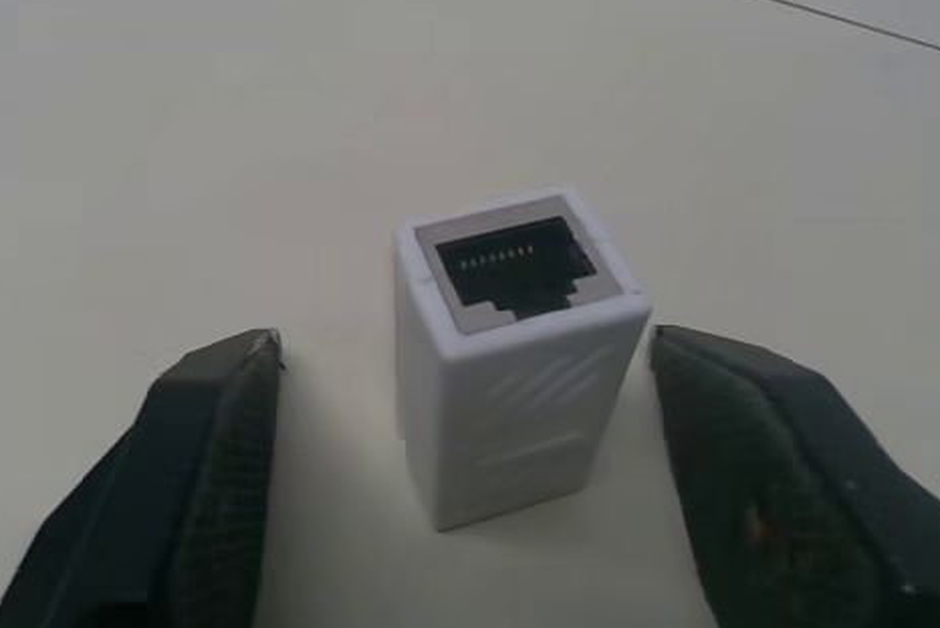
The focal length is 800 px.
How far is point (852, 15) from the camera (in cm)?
15.5
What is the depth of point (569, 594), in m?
0.089
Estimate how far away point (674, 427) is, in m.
0.094
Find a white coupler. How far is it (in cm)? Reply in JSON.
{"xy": [517, 348], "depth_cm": 7.7}
